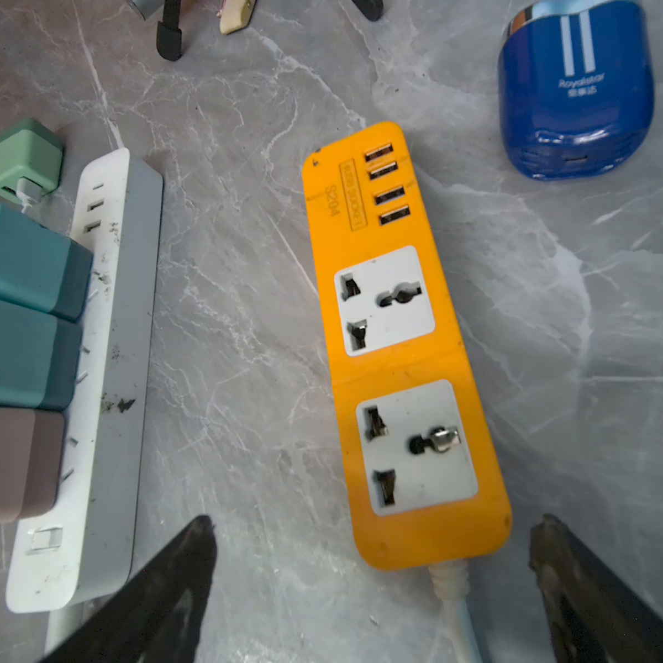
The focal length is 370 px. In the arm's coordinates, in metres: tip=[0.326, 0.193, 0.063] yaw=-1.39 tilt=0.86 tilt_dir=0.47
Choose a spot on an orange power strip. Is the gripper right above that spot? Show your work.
Orange power strip: pixel (427, 495)
Where the gripper would land: (397, 525)
Offset right in the picture: about 0.010 m
Offset up in the picture: about 0.008 m
Picture right, in the arm's axes = (cos(yaw), sin(yaw)) = (cos(-1.39), sin(-1.39)) = (0.180, -0.984)
Picture up, in the arm's axes = (-sin(yaw), cos(yaw)) = (0.984, 0.180)
Move = offset right * picture right + offset up * picture up = 0.010 * (0.180, -0.984) + 0.008 * (0.984, 0.180) = (0.010, -0.008) m
Target = tip + move = (0.326, 0.193) + (0.010, -0.008) = (0.336, 0.185) m
Distance to move = sqrt(0.010^2 + (-0.008)^2) = 0.013 m
Lined up (within 0.02 m)? 0.013 < 0.02, so yes
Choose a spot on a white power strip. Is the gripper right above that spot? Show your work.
White power strip: pixel (70, 562)
Where the gripper would land: (397, 525)
Offset right in the picture: about -0.139 m
Offset up in the picture: about -0.020 m
Picture right, in the arm's axes = (cos(yaw), sin(yaw)) = (cos(-1.39), sin(-1.39)) = (0.180, -0.984)
Picture up, in the arm's axes = (-sin(yaw), cos(yaw)) = (0.984, 0.180)
Move = offset right * picture right + offset up * picture up = -0.139 * (0.180, -0.984) + (-0.020) * (0.984, 0.180) = (-0.045, 0.133) m
Target = tip + move = (0.326, 0.193) + (-0.045, 0.133) = (0.281, 0.326) m
Distance to move = sqrt((-0.045)^2 + 0.133^2) = 0.140 m
Lined up (within 0.02 m)? 0.140 >= 0.02, so no
